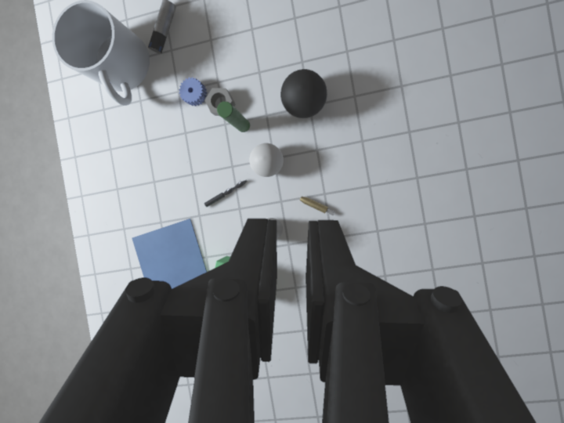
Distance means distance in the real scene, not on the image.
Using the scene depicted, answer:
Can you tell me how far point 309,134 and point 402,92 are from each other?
4.94 inches

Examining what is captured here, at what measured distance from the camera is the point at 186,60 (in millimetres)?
453

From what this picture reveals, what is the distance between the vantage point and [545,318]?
0.393 meters

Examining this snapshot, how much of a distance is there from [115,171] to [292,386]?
1.270 ft

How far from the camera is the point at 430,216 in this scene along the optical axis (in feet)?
1.344

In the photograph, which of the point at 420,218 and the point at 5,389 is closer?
the point at 420,218

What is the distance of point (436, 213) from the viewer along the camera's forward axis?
408mm

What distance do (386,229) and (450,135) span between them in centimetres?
13.9

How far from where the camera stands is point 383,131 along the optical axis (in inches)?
16.36

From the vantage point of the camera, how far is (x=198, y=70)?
45.1 cm

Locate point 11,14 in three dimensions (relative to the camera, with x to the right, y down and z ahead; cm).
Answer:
(-129.1, -94.0, 157.4)

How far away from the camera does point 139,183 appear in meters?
0.468

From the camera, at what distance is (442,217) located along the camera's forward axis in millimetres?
407

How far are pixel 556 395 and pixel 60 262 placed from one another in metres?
1.812

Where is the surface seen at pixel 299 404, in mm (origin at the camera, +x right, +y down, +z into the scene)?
(24, 258, 441)

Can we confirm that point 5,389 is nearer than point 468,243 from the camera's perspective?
No

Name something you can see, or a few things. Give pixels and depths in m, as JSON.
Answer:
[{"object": "nut", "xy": [215, 96], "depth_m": 0.438}, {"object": "plug", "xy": [316, 205], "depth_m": 0.422}, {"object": "ball", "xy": [266, 160], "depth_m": 0.396}, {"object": "tile", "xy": [170, 254], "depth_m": 0.461}, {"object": "gear", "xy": [193, 92], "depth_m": 0.435}, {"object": "cylinder", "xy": [233, 117], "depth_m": 0.374}]

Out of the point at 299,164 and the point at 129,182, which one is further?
the point at 129,182
